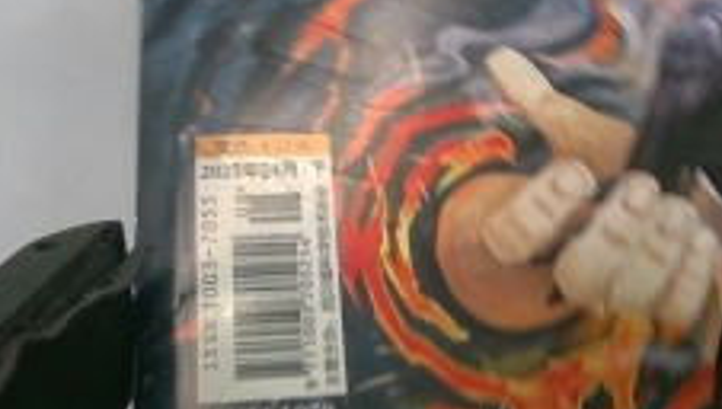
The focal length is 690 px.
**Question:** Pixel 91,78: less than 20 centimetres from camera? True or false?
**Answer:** True.

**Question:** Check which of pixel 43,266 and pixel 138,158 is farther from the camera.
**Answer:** Pixel 138,158.

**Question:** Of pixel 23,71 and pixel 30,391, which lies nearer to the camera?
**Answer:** Pixel 30,391.

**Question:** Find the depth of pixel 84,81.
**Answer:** Roughly 14.3 centimetres.

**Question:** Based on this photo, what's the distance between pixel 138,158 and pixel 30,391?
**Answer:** Roughly 6.3 centimetres.

